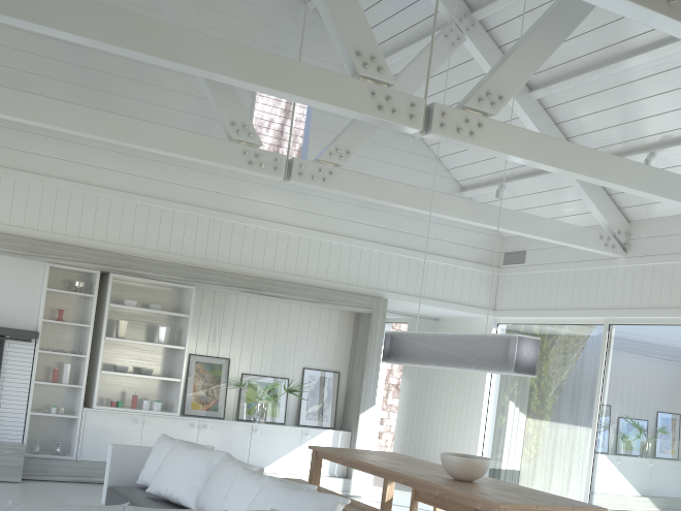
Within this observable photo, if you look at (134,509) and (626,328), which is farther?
(626,328)

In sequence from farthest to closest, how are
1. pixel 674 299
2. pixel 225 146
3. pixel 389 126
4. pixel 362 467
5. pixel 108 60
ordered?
pixel 108 60
pixel 674 299
pixel 225 146
pixel 362 467
pixel 389 126

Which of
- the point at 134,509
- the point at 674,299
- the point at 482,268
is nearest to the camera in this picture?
the point at 134,509

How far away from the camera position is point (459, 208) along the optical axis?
891cm

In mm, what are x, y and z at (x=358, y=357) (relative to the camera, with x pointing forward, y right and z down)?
(11030, 220, 1246)

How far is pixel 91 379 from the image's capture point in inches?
386

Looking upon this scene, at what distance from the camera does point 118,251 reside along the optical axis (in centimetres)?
970

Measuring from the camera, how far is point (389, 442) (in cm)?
1492

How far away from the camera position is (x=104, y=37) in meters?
5.16

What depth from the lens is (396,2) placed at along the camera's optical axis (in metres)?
9.83

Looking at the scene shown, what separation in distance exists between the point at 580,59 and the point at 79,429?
622 cm

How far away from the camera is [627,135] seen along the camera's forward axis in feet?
29.3

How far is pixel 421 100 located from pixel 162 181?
4632 millimetres

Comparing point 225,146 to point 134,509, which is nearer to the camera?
point 134,509

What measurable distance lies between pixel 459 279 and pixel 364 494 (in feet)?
9.77

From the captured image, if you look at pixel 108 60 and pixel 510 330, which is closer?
pixel 108 60

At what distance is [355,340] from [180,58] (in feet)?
20.7

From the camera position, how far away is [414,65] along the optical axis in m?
8.77

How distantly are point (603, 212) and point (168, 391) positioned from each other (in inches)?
205

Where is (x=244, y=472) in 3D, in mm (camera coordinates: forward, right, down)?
(6167, -666, 1490)

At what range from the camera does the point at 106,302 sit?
9678 millimetres

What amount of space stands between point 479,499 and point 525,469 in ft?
17.3

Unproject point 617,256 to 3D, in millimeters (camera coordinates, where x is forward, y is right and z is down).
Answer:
(9885, 3019, 13)
